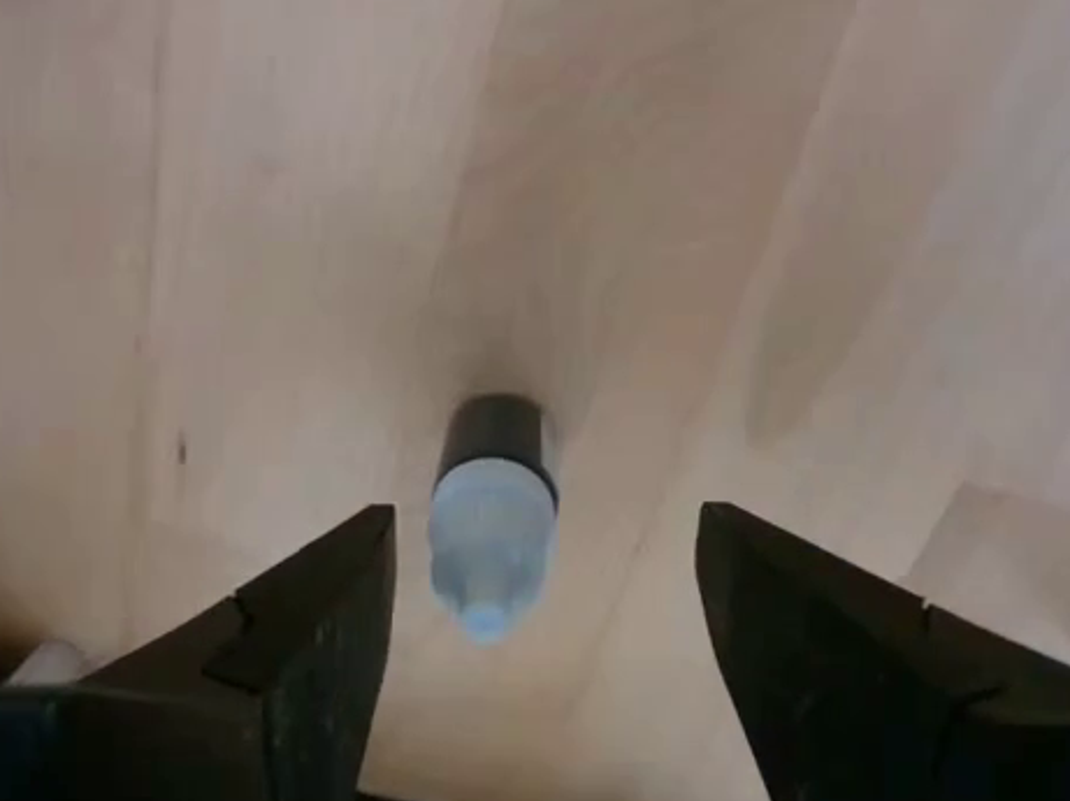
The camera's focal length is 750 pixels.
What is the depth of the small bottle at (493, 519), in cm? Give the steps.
Actual size ≈ 1.6 cm
Edges: (430, 512), (552, 526)
Size in pixels = √((552 − 430)² + (526 − 512)²) = 123 px
Depth = focal length × actual size ÷ size in pixels = 750 × 1.6 ÷ 123 = 9.8 cm
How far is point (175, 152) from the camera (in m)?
0.115
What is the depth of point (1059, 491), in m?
0.124
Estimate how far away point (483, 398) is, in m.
0.127
